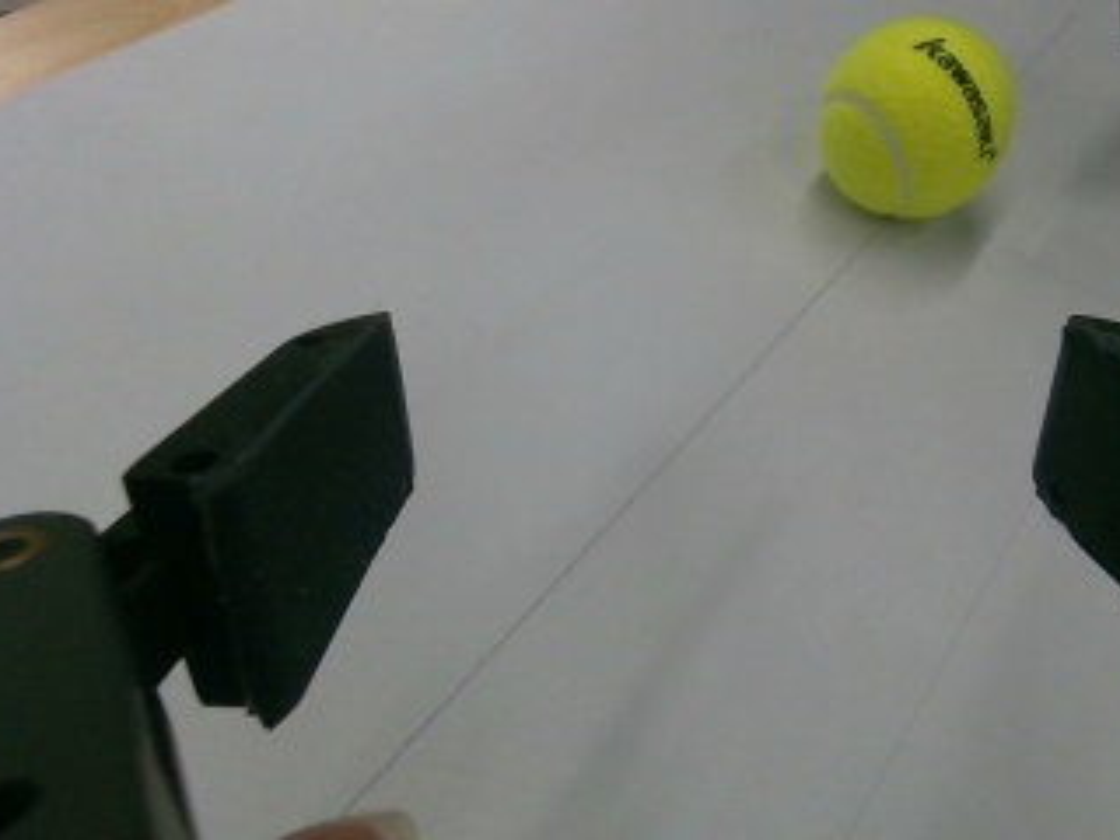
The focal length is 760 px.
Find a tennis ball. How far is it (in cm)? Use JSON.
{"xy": [918, 92], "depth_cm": 24.0}
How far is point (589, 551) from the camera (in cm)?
20.5
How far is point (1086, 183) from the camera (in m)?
0.31
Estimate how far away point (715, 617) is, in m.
0.20
